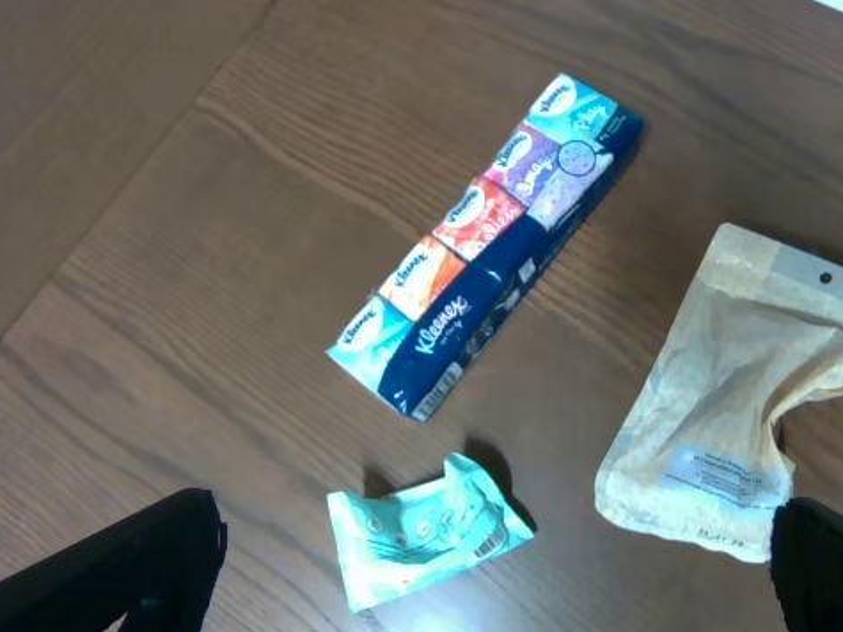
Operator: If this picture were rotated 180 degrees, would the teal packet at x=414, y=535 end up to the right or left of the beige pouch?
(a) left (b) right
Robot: b
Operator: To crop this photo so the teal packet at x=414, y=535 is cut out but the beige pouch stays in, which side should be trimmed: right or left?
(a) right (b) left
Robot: b
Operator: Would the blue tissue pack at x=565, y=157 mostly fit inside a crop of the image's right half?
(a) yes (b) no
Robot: a
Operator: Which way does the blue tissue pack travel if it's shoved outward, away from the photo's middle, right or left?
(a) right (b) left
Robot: a
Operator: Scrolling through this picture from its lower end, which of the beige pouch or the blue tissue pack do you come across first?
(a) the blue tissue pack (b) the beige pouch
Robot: b
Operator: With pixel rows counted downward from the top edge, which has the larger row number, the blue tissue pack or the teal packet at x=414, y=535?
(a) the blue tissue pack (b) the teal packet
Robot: b
